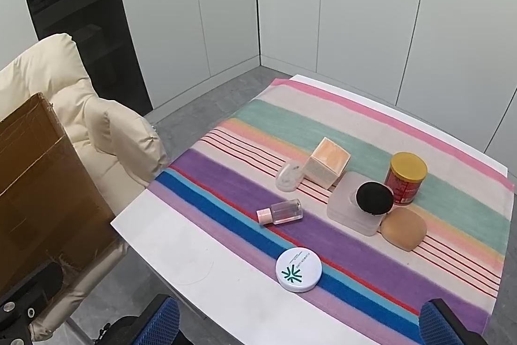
Along the image's vertical axis, the peach box at (327, 163) is displaced from the tan sponge in this direction: up.
The horizontal direction the peach box at (327, 163) must move in the image to reach the yellow lid is right.
direction to move the peach box at (327, 163) to reach the striped cloth at (451, 197), left or right: right
